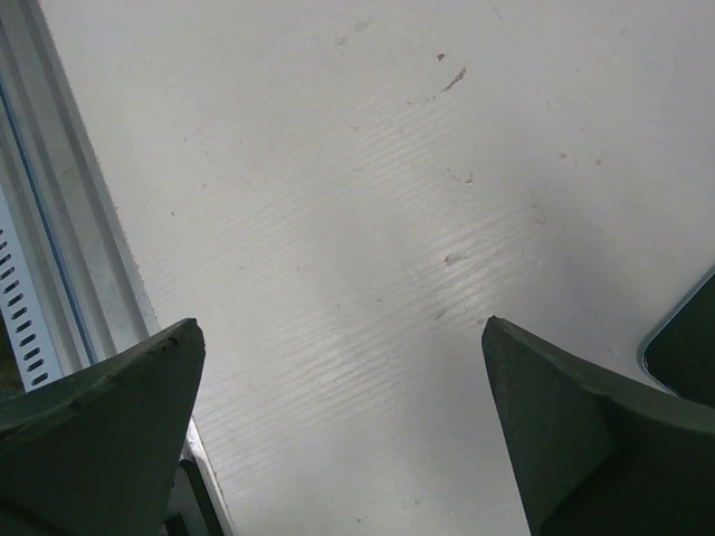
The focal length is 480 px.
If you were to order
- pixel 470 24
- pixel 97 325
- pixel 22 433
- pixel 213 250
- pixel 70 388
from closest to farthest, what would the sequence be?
1. pixel 22 433
2. pixel 70 388
3. pixel 470 24
4. pixel 213 250
5. pixel 97 325

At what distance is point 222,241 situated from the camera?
12.07 inches

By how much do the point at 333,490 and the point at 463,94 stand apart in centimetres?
23.7

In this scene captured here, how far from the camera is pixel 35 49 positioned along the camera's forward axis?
0.368 meters

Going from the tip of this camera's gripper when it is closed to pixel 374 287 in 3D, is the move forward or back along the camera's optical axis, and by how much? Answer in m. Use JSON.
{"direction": "forward", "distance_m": 0.127}

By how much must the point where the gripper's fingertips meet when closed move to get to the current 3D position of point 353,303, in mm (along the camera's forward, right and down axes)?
(130, 2, 1)

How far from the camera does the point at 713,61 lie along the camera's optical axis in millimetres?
235

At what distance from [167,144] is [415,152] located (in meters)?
0.170

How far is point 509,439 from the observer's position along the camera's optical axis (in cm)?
12.7

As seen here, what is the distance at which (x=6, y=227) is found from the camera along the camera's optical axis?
364 mm

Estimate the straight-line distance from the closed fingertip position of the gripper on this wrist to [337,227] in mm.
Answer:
142

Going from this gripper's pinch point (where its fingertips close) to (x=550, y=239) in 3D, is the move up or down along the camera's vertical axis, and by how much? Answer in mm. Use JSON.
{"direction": "up", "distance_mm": 34}

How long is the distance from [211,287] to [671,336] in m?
0.255

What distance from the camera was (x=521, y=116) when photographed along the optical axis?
0.850 feet

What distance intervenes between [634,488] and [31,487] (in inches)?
3.48

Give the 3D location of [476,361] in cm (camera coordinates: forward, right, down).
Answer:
(25.9, 6.3, 5.0)

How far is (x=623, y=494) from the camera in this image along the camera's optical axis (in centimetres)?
7.5

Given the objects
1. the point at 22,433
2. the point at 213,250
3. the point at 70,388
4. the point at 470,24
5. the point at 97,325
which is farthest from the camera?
the point at 97,325

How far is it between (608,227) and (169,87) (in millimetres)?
286

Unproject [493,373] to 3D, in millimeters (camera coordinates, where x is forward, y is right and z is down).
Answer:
(141, 39, 31)

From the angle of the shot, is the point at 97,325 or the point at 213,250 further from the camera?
the point at 97,325

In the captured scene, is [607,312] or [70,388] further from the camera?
[607,312]

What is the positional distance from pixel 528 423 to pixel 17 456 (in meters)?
0.100

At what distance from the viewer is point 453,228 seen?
266 millimetres

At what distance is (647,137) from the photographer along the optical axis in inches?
9.51

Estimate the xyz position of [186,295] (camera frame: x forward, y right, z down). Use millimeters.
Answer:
(313, -112, 18)

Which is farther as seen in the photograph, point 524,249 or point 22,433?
point 524,249
